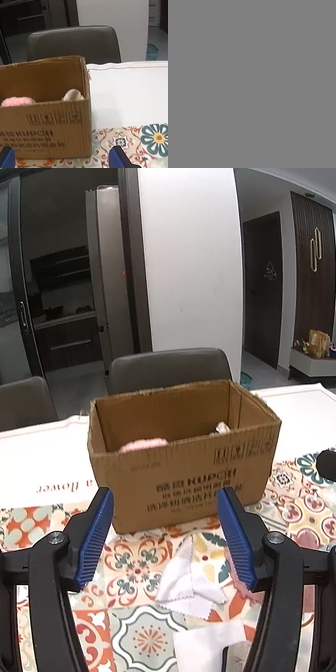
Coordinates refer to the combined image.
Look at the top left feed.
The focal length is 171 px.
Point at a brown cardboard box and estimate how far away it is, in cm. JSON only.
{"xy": [31, 126], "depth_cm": 26.6}
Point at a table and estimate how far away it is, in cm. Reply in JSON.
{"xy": [156, 90], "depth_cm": 44.7}
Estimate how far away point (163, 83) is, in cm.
46.4
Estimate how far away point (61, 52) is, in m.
0.66
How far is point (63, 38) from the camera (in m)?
0.64
